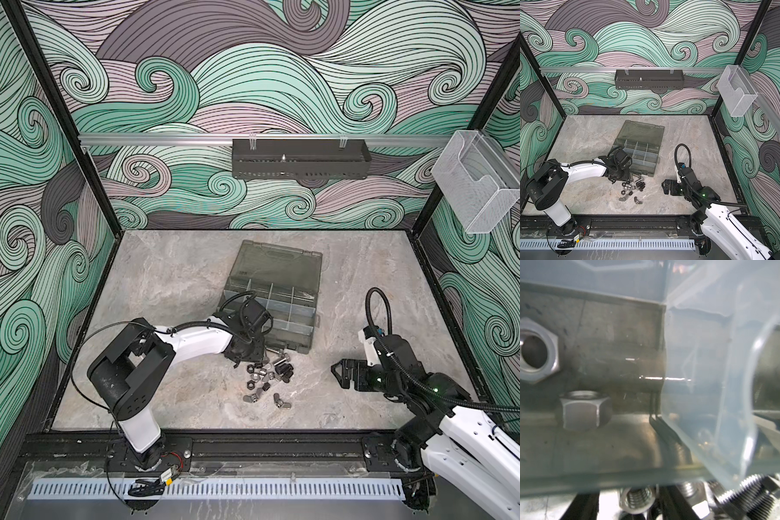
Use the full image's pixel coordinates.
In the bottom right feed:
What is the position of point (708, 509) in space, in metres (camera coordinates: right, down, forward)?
(0.034, 0.068, 0.093)

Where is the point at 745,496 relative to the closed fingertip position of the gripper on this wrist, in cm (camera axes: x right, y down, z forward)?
(8.5, 2.1, 2.6)

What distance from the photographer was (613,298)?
73 mm

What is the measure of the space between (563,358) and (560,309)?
2.2 cm

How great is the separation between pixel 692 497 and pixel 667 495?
0.098 ft

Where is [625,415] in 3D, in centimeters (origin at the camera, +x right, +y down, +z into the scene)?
(-1.5, 1.5, 8.7)

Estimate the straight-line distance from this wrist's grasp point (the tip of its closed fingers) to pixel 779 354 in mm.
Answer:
132

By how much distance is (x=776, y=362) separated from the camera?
119 millimetres

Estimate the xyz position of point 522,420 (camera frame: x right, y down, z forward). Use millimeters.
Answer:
(-65, 15, 66)

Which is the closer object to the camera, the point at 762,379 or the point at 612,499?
the point at 612,499

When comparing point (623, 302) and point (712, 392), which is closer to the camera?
point (712, 392)

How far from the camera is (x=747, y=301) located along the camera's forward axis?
0.125 feet

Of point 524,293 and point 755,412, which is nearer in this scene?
point 524,293

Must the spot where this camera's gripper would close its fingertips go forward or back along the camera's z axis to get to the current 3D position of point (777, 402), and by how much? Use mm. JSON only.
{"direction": "forward", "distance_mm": 35}

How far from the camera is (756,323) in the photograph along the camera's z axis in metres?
0.04

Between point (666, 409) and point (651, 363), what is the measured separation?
26mm

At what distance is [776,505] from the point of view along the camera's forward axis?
15.6 centimetres

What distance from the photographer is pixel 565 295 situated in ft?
0.22

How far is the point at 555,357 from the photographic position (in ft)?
0.19

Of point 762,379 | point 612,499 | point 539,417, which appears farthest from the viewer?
point 762,379

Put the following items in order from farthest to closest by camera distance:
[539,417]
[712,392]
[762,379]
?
[762,379]
[539,417]
[712,392]

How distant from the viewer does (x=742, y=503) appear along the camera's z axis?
0.383 feet

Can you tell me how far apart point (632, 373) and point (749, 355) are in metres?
0.06

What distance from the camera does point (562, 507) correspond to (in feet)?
0.28

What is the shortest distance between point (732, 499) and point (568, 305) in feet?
0.53

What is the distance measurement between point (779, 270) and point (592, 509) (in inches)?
4.01

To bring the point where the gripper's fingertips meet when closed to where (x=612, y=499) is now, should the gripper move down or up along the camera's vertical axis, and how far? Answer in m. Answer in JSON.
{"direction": "down", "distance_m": 0.018}
